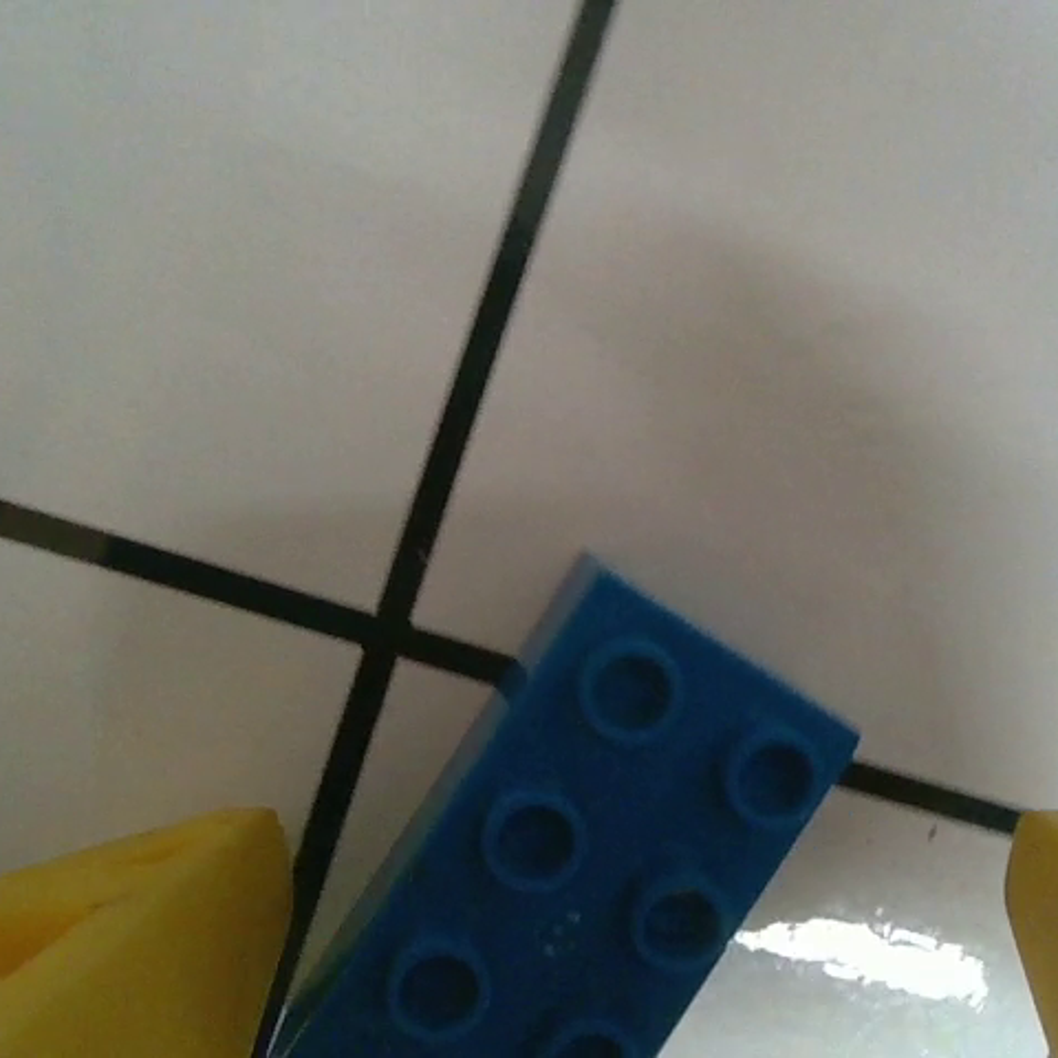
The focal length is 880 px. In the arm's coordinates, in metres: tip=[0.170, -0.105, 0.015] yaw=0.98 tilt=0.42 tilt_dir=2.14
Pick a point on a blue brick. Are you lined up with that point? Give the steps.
Blue brick: at (594, 862)
Spot straight below the gripper: (645, 851)
Error right in the image ~ -0.007 m
Error up in the image ~ 0.003 m
Image right, in the arm's axes = (cos(yaw), sin(yaw)) = (cos(0.98), sin(0.98)) = (0.557, 0.830)
Image up, in the arm's axes = (-sin(yaw), cos(yaw)) = (-0.830, 0.557)
Move = error right * image right + error up * image up = -0.007 * (0.557, 0.830) + 0.003 * (-0.830, 0.557) = (-0.006, -0.004) m
Goal = tip + move = (0.170, -0.105) + (-0.006, -0.004) = (0.164, -0.109) m
Length of the move = sqrt((-0.006)**2 + (-0.004)**2) = 0.007 m
Lined up (within 0.02 m)? 0.007 < 0.02, so yes
